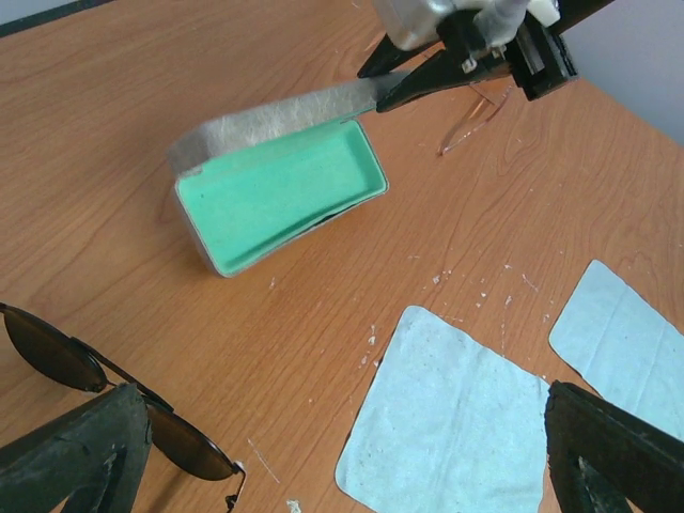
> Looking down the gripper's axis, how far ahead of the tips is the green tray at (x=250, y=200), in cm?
Around 18.8 cm forward.
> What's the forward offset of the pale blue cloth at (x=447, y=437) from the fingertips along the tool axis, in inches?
5.1 in forward.
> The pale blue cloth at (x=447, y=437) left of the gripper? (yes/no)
no
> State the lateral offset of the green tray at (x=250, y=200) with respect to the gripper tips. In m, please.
Roughly 0.060 m to the left for the green tray at (x=250, y=200).
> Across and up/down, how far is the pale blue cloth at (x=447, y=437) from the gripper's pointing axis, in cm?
The alignment correction needed for the pale blue cloth at (x=447, y=437) in gripper coordinates is 6.9 cm to the right and 15.2 cm down.
